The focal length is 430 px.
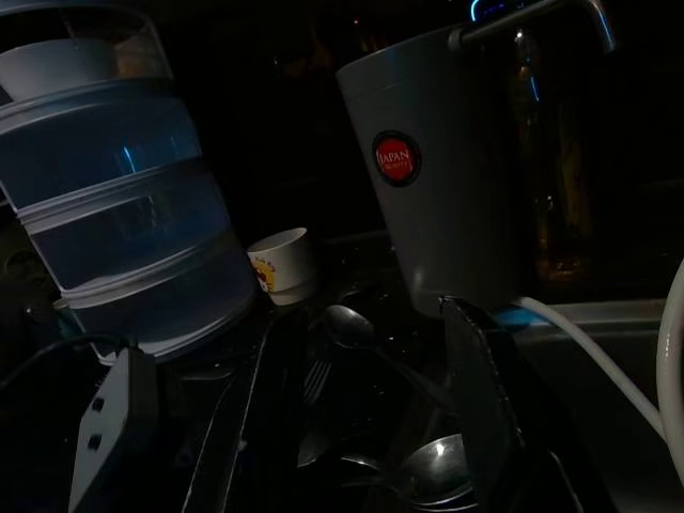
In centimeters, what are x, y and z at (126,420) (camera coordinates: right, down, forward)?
(-8.9, 7.0, 17.5)

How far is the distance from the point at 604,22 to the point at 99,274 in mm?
534

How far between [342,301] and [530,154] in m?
0.250

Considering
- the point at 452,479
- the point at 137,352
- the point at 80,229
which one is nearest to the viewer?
the point at 137,352

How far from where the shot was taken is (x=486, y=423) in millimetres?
76

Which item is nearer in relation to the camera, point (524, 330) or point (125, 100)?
point (524, 330)

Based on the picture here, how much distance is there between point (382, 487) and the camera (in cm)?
25.7

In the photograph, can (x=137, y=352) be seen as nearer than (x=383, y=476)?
Yes

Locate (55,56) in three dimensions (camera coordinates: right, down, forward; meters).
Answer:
(-0.301, -0.203, 0.446)

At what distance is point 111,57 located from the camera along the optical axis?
1.589ft

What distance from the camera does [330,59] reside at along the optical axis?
0.498m

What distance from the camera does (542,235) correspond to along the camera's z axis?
0.391 metres

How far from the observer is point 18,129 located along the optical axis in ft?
1.442

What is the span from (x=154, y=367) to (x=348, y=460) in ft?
0.467

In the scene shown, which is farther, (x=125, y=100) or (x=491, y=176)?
(x=125, y=100)

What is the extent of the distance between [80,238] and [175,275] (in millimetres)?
114

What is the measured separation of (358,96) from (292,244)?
0.748 ft

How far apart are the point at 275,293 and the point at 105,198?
224mm

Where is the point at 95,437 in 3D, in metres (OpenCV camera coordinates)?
(-0.108, 0.082, 0.186)

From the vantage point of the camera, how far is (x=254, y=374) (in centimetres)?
7.6

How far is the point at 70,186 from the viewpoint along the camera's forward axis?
1.595ft

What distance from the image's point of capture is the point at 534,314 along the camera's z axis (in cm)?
39.0

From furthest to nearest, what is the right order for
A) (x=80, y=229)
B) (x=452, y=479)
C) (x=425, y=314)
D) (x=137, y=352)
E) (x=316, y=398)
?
(x=80, y=229), (x=425, y=314), (x=316, y=398), (x=452, y=479), (x=137, y=352)
